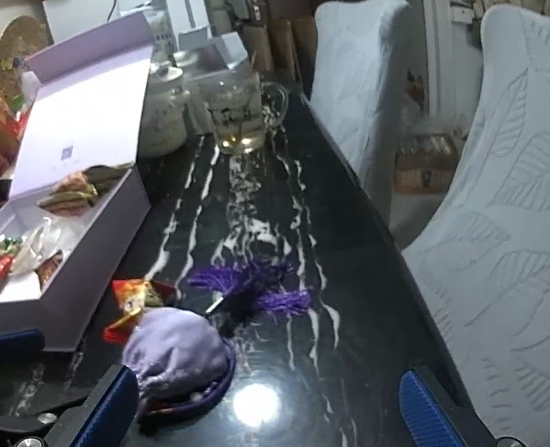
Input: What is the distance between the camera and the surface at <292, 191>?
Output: 0.410 metres.
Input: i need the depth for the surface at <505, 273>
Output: 0.395 metres.
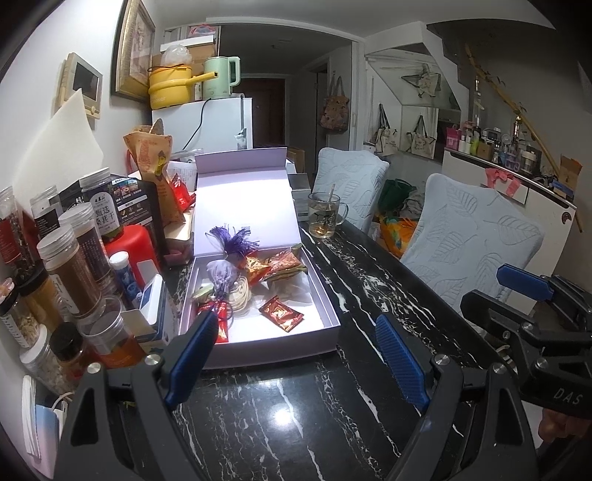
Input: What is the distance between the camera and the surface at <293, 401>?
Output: 0.245 metres.
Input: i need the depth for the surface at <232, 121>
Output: 0.956 metres.
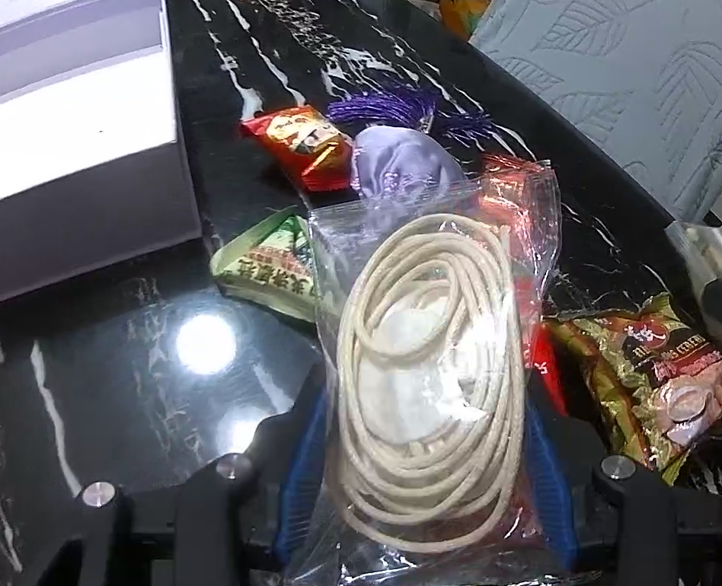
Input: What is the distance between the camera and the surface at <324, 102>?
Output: 0.288 metres.
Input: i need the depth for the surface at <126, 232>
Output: 0.197 metres.
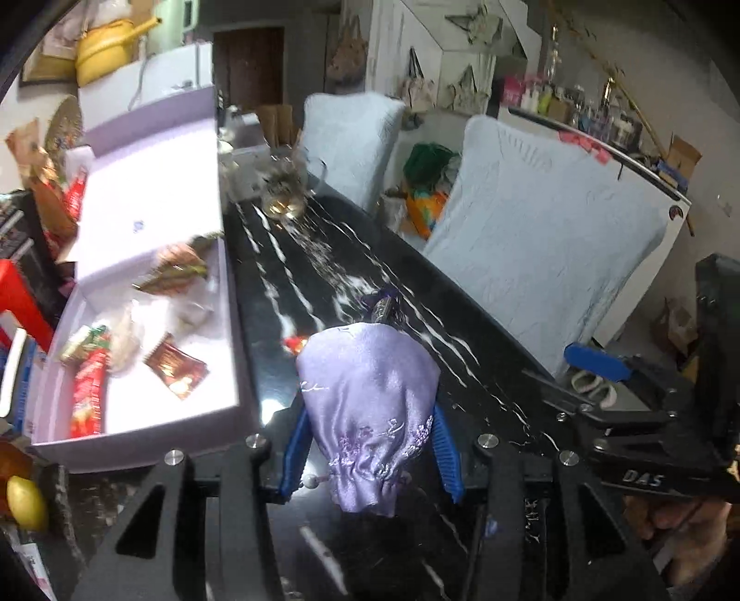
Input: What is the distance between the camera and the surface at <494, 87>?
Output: 1.730 metres.
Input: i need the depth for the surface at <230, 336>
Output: 0.190 metres.
